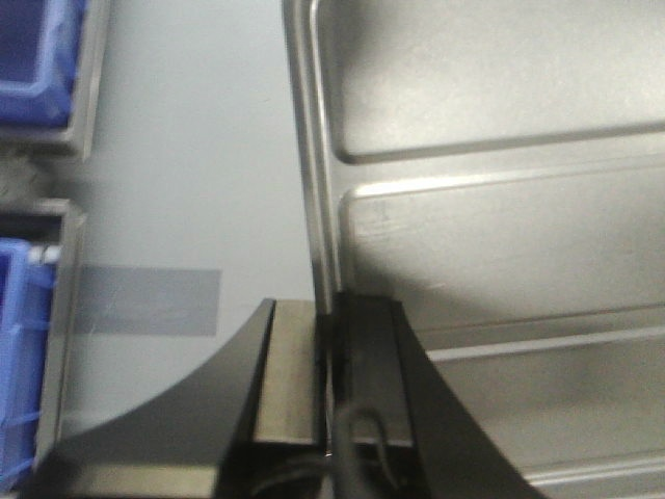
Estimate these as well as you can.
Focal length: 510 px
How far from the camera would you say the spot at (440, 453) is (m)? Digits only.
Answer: 0.063
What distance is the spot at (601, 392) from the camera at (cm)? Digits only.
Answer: 13.3
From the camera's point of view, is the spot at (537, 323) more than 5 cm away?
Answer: yes
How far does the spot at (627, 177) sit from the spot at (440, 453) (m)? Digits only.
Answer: 0.094
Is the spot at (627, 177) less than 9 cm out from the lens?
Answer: no
